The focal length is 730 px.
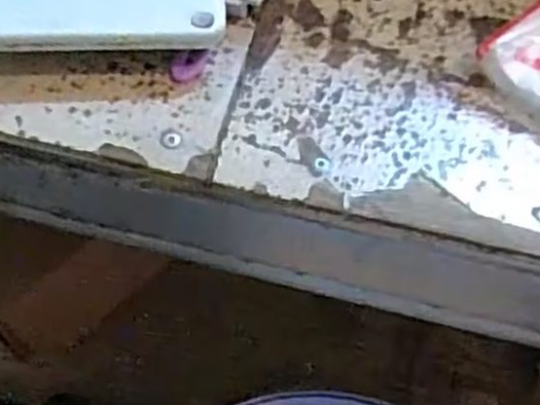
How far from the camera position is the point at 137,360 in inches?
28.93

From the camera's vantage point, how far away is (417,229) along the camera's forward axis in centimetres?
34.1

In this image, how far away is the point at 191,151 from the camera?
0.352 m

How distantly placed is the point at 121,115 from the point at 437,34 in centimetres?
17.4

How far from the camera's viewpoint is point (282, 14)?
0.406 metres

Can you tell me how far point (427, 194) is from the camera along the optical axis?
34.9cm

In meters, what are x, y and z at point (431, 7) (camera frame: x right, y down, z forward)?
(0.085, -0.106, 0.416)

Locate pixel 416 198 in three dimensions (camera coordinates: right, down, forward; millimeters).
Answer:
(66, -2, 348)

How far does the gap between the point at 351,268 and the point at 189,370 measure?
23.7 centimetres

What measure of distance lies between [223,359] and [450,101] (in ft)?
1.466

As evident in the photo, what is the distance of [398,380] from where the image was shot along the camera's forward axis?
72.6 centimetres

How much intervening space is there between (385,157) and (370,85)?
4.6 cm

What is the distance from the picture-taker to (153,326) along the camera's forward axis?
2.419 ft

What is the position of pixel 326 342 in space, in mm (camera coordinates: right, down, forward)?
(54, 141, 743)

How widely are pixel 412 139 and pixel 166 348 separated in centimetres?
45.1

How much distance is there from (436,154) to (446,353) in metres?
0.408

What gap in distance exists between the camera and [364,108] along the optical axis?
37.5cm

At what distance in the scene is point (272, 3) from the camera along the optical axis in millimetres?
407
